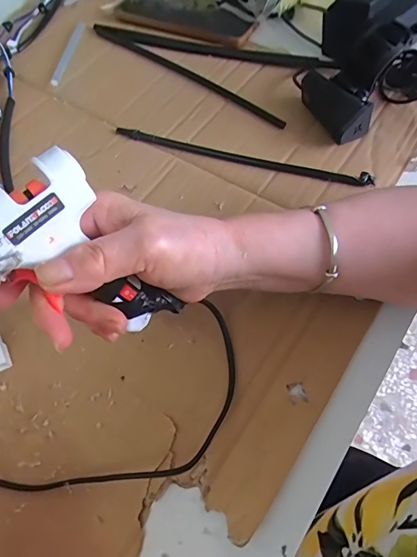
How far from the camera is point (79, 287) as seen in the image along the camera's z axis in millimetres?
196

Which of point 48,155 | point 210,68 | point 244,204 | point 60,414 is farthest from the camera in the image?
point 210,68

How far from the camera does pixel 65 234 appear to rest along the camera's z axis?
0.666 ft

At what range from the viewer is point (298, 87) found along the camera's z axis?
40.6 centimetres

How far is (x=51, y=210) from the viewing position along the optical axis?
7.67 inches

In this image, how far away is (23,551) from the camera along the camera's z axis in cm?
24.0

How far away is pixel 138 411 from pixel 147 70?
1.219 ft

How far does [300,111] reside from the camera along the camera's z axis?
16.10 inches

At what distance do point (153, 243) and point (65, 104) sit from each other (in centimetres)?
32.2

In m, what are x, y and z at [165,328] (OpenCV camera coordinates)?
(-0.032, 0.036, 0.303)

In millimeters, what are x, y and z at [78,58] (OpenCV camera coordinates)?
(-150, -253, 476)

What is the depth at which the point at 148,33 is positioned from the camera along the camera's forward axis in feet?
1.633

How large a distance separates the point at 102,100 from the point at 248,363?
32.7 cm

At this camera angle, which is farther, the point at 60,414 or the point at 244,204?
the point at 244,204

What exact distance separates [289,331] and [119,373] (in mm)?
122

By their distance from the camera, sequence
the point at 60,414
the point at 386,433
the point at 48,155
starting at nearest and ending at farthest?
the point at 48,155, the point at 60,414, the point at 386,433

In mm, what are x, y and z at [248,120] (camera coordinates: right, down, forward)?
(40, -157, 412)

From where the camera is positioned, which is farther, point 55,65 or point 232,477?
point 55,65

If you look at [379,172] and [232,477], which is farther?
[379,172]

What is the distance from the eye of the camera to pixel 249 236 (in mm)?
245

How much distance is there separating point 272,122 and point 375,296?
21.2 cm

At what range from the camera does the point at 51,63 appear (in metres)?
0.474

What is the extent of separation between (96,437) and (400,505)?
0.183 meters
